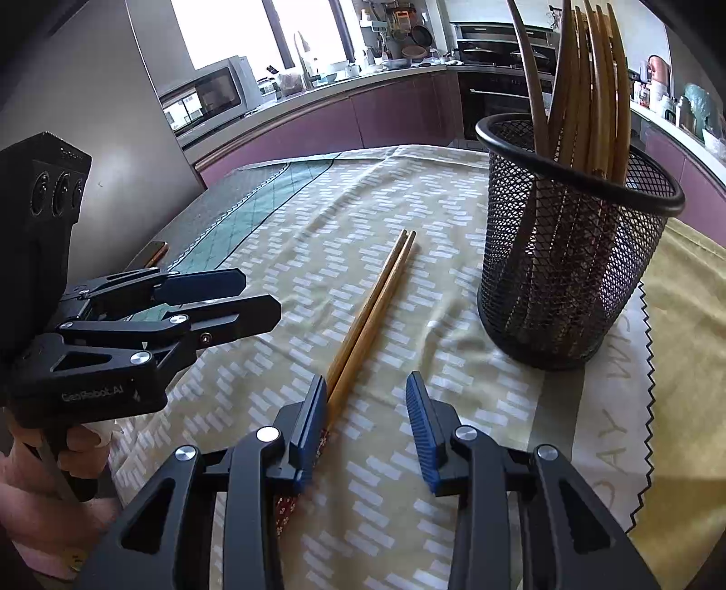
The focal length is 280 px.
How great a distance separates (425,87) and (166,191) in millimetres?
1806

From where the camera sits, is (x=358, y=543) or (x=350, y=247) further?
(x=350, y=247)

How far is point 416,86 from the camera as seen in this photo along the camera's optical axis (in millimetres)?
1294

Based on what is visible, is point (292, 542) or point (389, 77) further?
point (389, 77)

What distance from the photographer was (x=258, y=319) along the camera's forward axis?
0.124 meters

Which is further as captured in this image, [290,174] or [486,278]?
[290,174]

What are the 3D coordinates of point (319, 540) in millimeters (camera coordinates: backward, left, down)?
(-90, 20, 98)

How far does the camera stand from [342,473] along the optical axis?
10.9 centimetres

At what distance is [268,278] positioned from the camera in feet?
0.678

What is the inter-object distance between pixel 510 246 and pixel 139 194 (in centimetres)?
63.4

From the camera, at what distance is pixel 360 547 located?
8.6 cm

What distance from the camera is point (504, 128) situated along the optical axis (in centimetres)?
9.2

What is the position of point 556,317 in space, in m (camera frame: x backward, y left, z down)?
(-0.094, -0.077, 0.001)

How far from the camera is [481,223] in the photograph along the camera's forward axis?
0.623 feet

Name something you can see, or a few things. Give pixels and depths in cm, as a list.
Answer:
- chopsticks (372,312): 15.6 cm

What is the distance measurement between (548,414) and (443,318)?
7.6cm

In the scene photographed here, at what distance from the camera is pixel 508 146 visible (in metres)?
0.064

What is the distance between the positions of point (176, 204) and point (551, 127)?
655 millimetres
